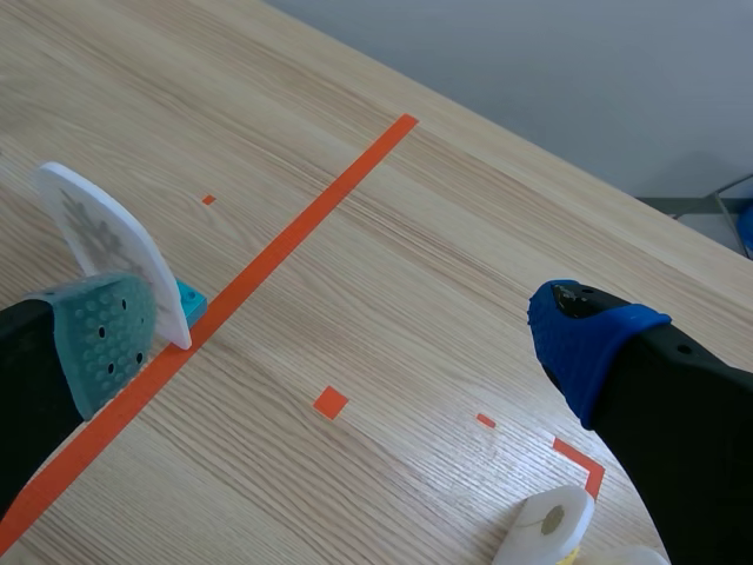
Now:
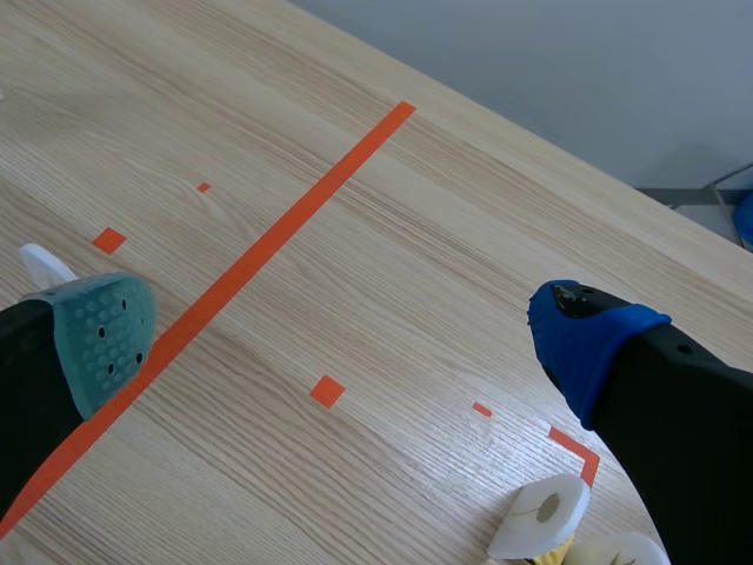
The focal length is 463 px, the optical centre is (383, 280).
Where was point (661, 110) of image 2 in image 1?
[663, 120]
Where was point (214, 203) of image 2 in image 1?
[219, 215]
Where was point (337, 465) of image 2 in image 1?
[340, 476]
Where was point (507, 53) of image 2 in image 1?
[509, 65]
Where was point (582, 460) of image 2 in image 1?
[587, 472]
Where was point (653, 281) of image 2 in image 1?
[656, 291]
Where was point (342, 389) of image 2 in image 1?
[346, 400]
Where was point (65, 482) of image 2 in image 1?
[70, 493]
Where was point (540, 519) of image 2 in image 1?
[544, 532]
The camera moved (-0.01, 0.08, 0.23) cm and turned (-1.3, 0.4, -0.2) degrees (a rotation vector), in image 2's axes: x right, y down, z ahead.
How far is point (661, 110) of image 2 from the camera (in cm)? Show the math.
Match in image 1: (663, 120)
Lens distortion: small
Without the rotation = (663, 120) rotated by (1.3, -0.4, 0.2) degrees = (661, 110)
Disparity in x = 661 − 661 = 0 px, too small to triangulate
Estimated depth ≈ 121.5 cm
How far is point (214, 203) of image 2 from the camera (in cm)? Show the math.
Match in image 1: (219, 215)
Lens distortion: small
Without the rotation = (219, 215) rotated by (1.3, -0.4, 0.2) degrees = (215, 203)
Disparity in x = 215 − 214 = 1 px, too small to triangulate
Estimated depth ≈ 40.6 cm
